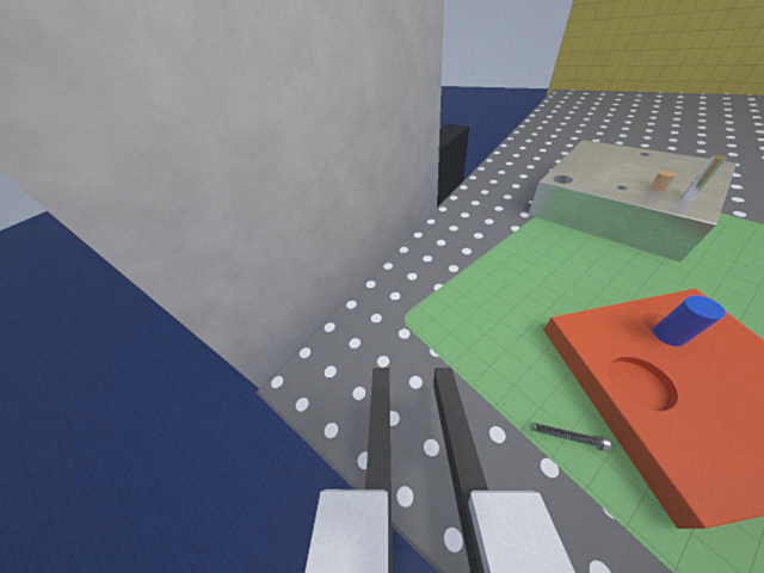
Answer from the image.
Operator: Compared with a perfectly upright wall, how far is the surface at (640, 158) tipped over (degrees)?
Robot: 87°
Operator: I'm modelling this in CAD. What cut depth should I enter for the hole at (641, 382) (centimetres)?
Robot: 0.7 centimetres
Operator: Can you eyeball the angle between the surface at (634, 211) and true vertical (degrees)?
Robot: 1°
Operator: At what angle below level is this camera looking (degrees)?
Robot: 47°
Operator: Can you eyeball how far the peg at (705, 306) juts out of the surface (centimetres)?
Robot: 3.0 centimetres
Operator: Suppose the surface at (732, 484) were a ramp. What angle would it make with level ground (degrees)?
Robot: 0°
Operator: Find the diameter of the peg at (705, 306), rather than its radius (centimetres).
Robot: 1.6 centimetres
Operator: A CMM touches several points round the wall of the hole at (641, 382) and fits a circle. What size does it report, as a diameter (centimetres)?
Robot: 3.2 centimetres
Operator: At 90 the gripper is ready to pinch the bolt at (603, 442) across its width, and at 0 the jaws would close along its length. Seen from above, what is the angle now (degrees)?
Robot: 15°
